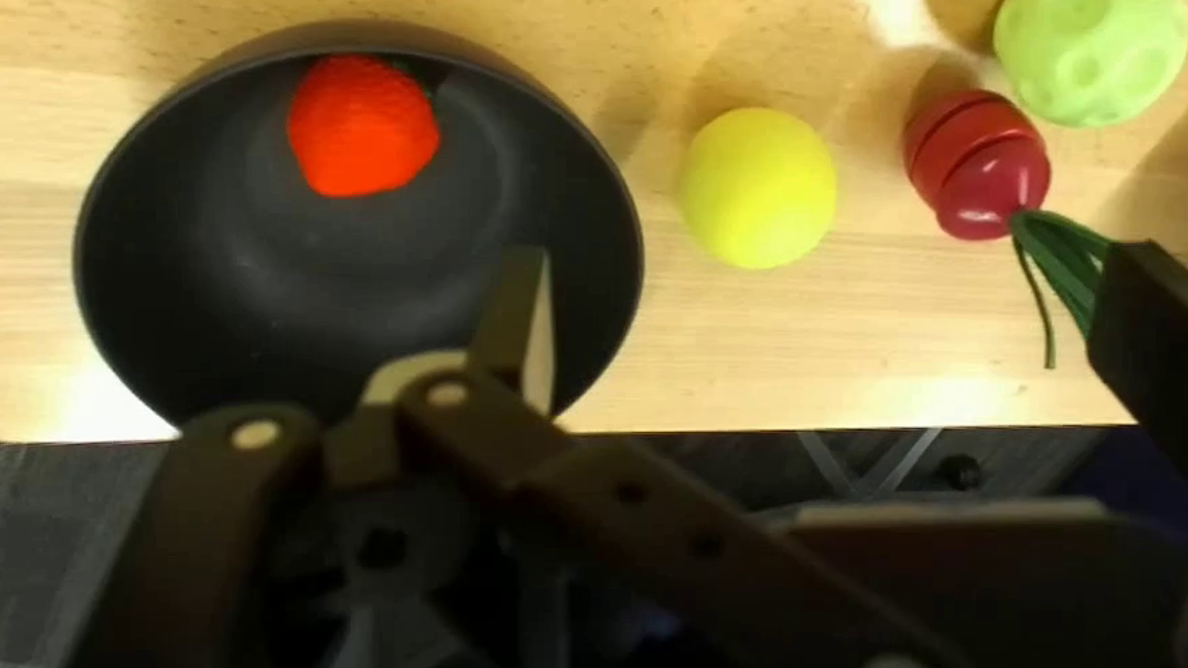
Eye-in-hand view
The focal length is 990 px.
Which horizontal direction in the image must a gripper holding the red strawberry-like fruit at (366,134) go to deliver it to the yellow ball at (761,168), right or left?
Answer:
right
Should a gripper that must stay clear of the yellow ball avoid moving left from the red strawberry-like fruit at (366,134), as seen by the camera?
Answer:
no
